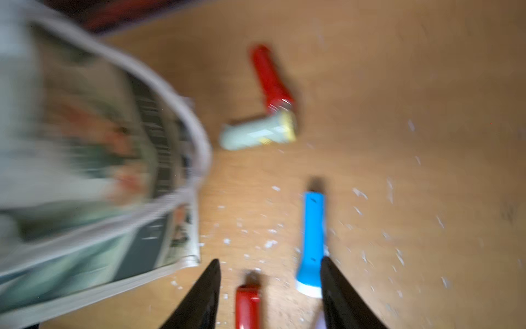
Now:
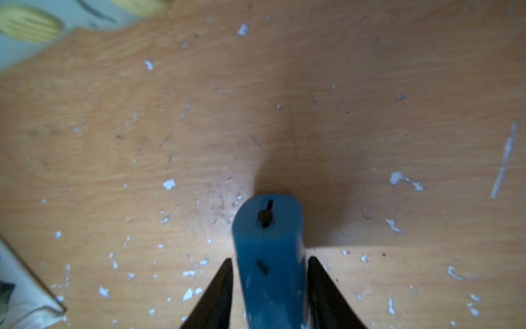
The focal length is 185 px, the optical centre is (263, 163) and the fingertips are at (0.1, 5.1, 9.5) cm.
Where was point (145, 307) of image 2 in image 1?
[243, 252]
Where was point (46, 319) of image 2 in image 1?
[192, 262]
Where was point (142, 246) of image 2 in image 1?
[255, 215]
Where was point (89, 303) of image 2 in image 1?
[216, 248]
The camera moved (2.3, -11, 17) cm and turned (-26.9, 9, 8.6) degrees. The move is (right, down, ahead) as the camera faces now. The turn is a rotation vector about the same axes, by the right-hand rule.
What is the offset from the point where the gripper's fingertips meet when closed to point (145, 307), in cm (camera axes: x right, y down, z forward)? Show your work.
Same point in image 1: (243, 252)
Lens distortion: small
Corrected for the turn = (243, 252) rotated by (26.9, -9, -8.6) degrees = (222, 164)
Disparity in y = 164 − 307 = -143 px
Pixels from centre = 164 − 163 = 1 px
Depth = (focal length × move down − pixels from centre × move ahead) ÷ disparity = (185 × (-11) − 1 × 17) ÷ (-143) = (-2035 − 17) ÷ (-143) = -2052 ÷ (-143) = 14.3 cm
Right of the camera ≈ -9.2 cm
Down from the camera ≈ 10.4 cm
Offset = (right, down, depth) − fingertips = (-9.2, 10.4, 14.3) − (0.1, 5.1, 9.5) = (-9.3, 5.3, 4.8) cm
Is that point where the fingertips would close? no
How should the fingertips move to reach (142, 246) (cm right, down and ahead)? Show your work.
Same point in image 1: (255, 215)
Lens distortion: small
Corrected for the turn = (255, 215) rotated by (26.9, -9, -8.6) degrees = (227, 130)
Disparity in y = 130 − 246 = -116 px
Pixels from centre = 130 − 163 = -33 px
Depth = (focal length × move down − pixels from centre × move ahead) ÷ disparity = (185 × (-11) − (-33) × 17) ÷ (-116) = (-2035 − (-561)) ÷ (-116) = -1474 ÷ (-116) = 12.7 cm
Right of the camera ≈ -8.3 cm
Down from the camera ≈ 5.4 cm
Offset = (right, down, depth) − fingertips = (-8.3, 5.4, 12.7) − (0.1, 5.1, 9.5) = (-8.4, 0.3, 3.2) cm
Is that point where the fingertips would close? no
